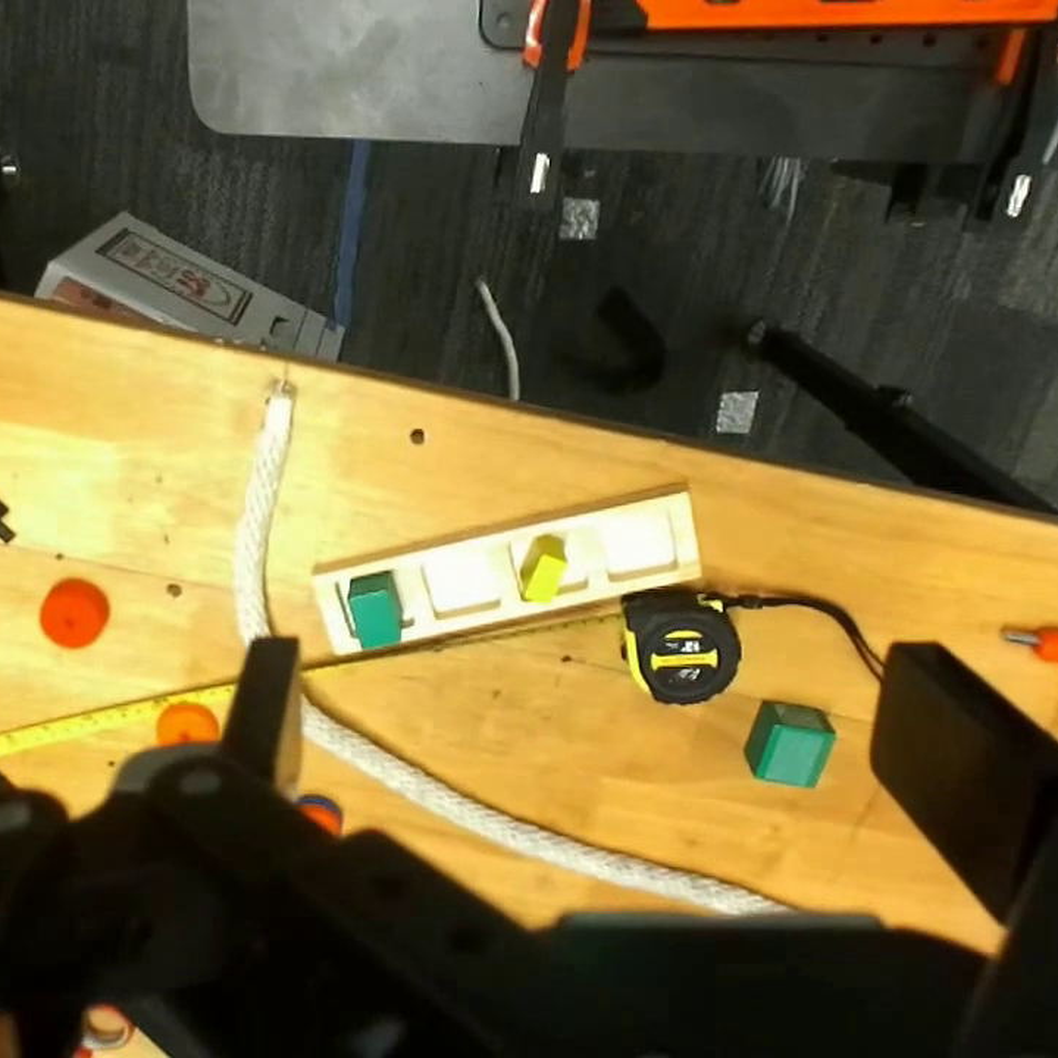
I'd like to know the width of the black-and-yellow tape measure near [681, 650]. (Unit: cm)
6.2 centimeters.
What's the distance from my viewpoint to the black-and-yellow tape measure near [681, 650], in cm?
59.2 centimeters.
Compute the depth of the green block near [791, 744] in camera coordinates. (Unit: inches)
24.4 inches.
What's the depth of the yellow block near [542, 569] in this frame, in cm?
59.5 centimeters.
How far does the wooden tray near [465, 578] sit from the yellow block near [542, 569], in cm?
4.6 centimeters.
